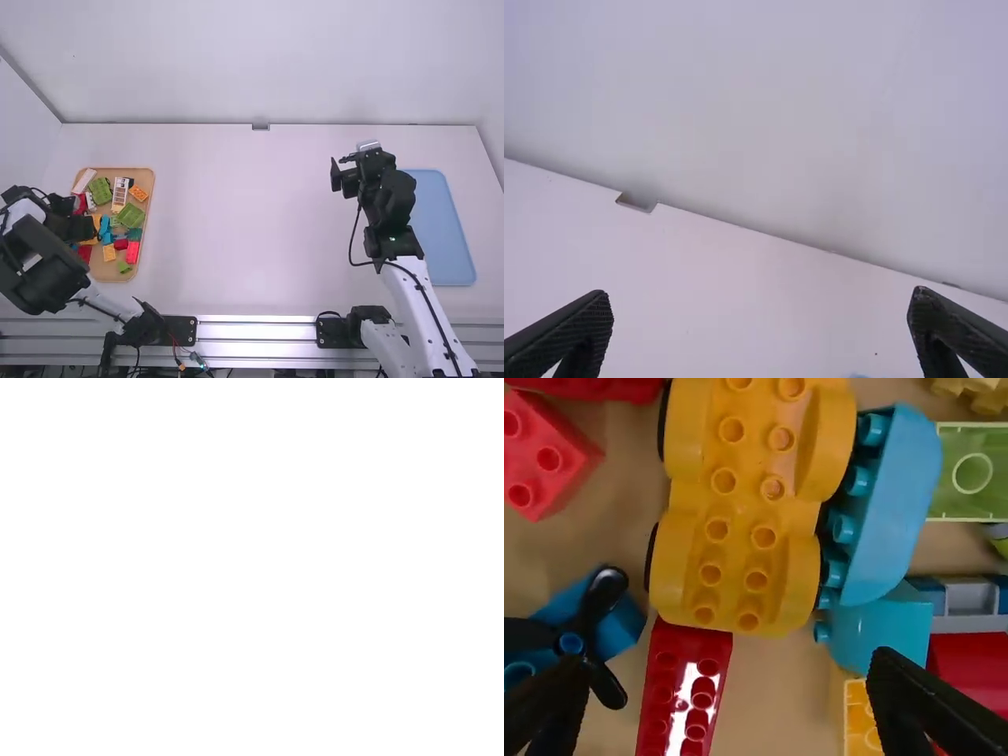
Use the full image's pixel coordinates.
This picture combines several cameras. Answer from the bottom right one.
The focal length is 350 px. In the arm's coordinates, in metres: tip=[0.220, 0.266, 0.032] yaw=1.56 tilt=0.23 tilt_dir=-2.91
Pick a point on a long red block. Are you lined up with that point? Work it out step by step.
Long red block: at (683, 693)
Going straight down, the gripper lands at: (732, 618)
Offset right in the picture ≈ -0.021 m
Offset up in the picture ≈ -0.038 m
Picture right, in the arm's axes = (cos(yaw), sin(yaw)) = (cos(1.56), sin(1.56)) = (0.011, 1.000)
Picture up, in the arm's axes = (-sin(yaw), cos(yaw)) = (-1.000, 0.011)
Move = offset right × picture right + offset up × picture up = -0.021 × (0.011, 1.000) + (-0.038) × (-1.000, 0.011) = (0.038, -0.021) m
Goal = tip + move = (0.220, 0.266) + (0.038, -0.021) = (0.258, 0.245) m
Distance to move = √(0.038² + (-0.021)²) = 0.043 m
Lined up (within 0.02 m)? 0.043 ≥ 0.02, so no
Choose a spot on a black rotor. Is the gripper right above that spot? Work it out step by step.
Black rotor: at (593, 611)
Going straight down, the gripper lands at: (732, 618)
Offset right in the picture ≈ -0.053 m
Offset up in the picture ≈ -0.001 m
Picture right, in the arm's axes = (cos(yaw), sin(yaw)) = (cos(1.56), sin(1.56)) = (0.011, 1.000)
Picture up, in the arm's axes = (-sin(yaw), cos(yaw)) = (-1.000, 0.011)
Move = offset right × picture right + offset up × picture up = -0.053 × (0.011, 1.000) + (-0.001) × (-1.000, 0.011) = (0.000, -0.053) m
Goal = tip + move = (0.220, 0.266) + (0.000, -0.053) = (0.220, 0.213) m
Distance to move = √(0.000² + (-0.053)²) = 0.053 m
Lined up (within 0.02 m)? 0.053 ≥ 0.02, so no
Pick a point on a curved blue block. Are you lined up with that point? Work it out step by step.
Curved blue block: at (895, 507)
Going straight down, the gripper lands at: (732, 618)
Offset right in the picture ≈ 0.052 m
Offset up in the picture ≈ 0.041 m
Picture right, in the arm's axes = (cos(yaw), sin(yaw)) = (cos(1.56), sin(1.56)) = (0.011, 1.000)
Picture up, in the arm's axes = (-sin(yaw), cos(yaw)) = (-1.000, 0.011)
Move = offset right × picture right + offset up × picture up = 0.052 × (0.011, 1.000) + 0.041 × (-1.000, 0.011) = (-0.040, 0.052) m
Goal = tip + move = (0.220, 0.266) + (-0.040, 0.052) = (0.180, 0.318) m
Distance to move = √((-0.040)² + 0.052²) = 0.066 m
Lined up (within 0.02 m)? 0.066 ≥ 0.02, so no
